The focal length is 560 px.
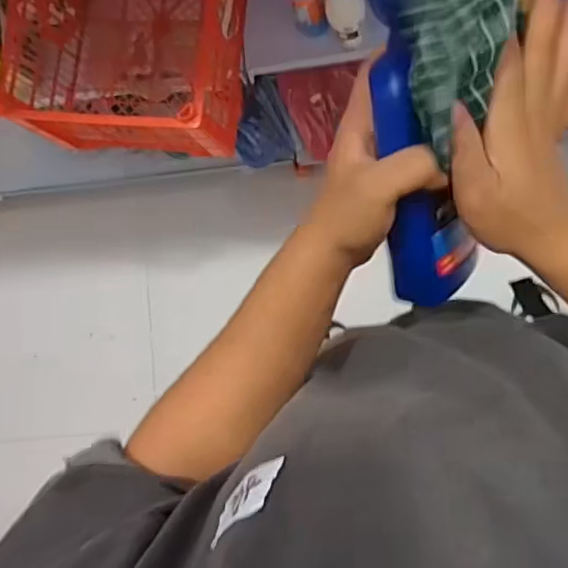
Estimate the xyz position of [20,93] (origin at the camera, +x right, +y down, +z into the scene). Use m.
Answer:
(-0.348, -0.261, 0.777)

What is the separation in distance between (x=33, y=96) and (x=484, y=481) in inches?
31.65

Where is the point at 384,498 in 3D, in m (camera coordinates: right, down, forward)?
(0.039, 0.078, 0.209)

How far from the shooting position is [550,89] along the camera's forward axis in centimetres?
29.9

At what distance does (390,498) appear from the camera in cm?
20.9

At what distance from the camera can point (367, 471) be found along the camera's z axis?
221 mm

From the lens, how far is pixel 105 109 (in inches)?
33.22

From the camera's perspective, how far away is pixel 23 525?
0.292 meters

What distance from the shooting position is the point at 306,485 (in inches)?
8.56

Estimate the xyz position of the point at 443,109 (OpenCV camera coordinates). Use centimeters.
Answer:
(8.0, -8.7, 26.3)

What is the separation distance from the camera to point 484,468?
0.682ft

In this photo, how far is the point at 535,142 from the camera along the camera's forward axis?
0.297 meters

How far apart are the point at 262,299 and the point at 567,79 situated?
21.9 centimetres

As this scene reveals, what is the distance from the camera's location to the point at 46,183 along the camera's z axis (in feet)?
3.646

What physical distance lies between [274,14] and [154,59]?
0.666 ft
